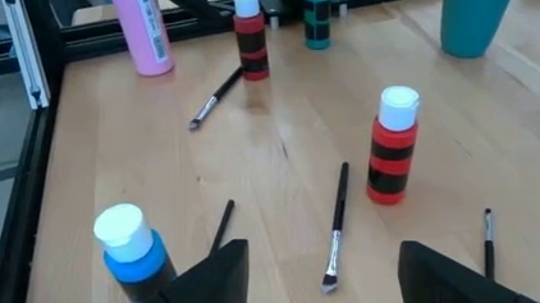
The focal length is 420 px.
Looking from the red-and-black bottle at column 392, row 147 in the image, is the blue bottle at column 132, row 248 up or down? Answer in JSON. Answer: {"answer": "down"}
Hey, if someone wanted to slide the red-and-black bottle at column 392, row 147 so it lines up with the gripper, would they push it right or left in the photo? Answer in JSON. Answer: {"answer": "left"}
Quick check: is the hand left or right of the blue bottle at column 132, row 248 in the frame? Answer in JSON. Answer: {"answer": "right"}
